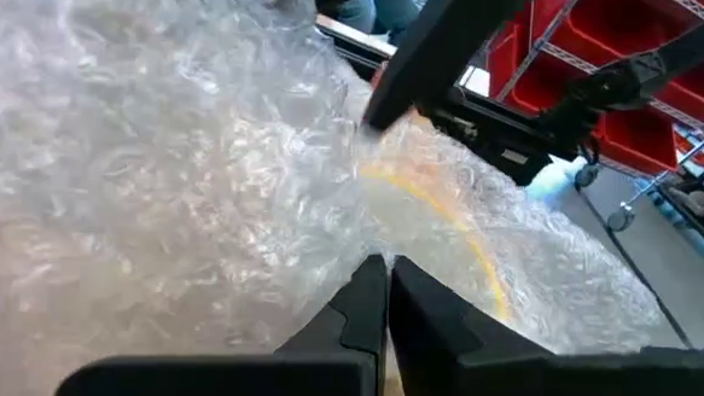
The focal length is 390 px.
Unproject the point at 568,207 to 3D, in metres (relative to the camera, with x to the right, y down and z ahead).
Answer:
(1.216, 0.052, 2.183)

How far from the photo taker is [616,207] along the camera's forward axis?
2.266 metres

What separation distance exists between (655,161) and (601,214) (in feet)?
1.347

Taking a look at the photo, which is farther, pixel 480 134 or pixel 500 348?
pixel 480 134

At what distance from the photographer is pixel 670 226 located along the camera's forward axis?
100.75 inches

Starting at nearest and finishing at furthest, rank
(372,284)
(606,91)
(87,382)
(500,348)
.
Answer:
(87,382) < (500,348) < (372,284) < (606,91)

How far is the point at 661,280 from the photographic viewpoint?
1.957 m

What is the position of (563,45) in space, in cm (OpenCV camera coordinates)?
(92.5, -66.8, 170.5)

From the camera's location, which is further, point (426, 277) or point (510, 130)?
point (510, 130)

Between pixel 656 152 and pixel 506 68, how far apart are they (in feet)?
3.049

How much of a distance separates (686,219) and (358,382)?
337.3cm

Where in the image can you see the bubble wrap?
(181, 163)

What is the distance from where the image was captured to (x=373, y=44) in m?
0.533

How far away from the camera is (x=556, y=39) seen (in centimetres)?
169.3

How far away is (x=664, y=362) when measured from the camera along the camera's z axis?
35 millimetres

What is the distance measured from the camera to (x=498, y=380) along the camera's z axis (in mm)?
44

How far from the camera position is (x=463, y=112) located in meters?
0.517

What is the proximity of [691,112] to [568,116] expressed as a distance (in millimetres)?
1829
